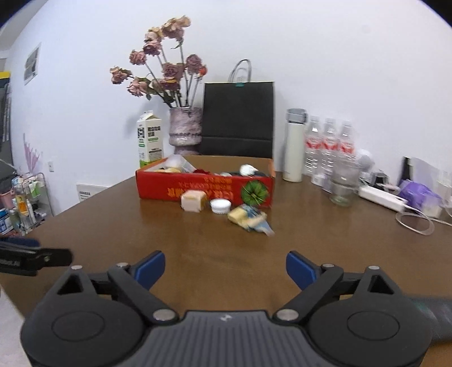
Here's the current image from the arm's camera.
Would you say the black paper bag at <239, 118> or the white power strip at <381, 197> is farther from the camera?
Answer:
The black paper bag is the more distant one.
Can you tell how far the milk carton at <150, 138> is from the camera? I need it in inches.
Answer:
Roughly 26.6 in.
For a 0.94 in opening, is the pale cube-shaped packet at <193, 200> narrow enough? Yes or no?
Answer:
No
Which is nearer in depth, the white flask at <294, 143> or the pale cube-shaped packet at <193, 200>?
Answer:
The pale cube-shaped packet, it seems.
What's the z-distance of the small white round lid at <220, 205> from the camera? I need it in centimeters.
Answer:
The depth is 42.7 cm.
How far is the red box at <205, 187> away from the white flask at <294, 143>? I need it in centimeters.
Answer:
It's about 33.1 cm.
